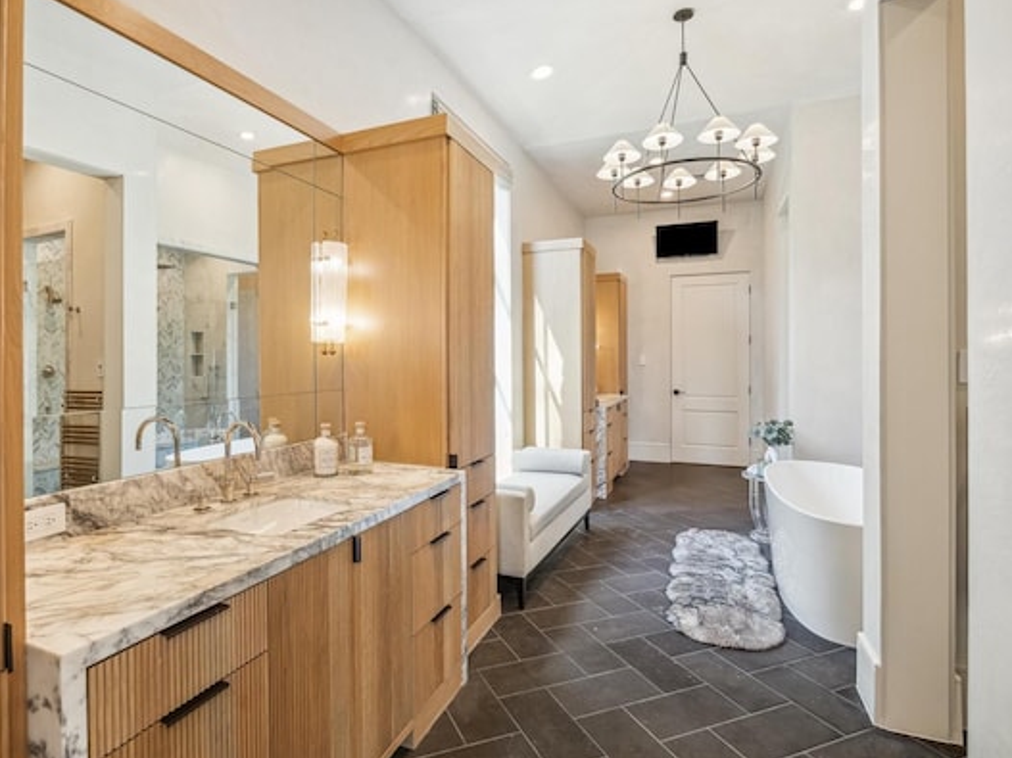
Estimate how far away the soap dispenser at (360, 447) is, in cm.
234.8
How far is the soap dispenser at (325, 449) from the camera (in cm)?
226.6
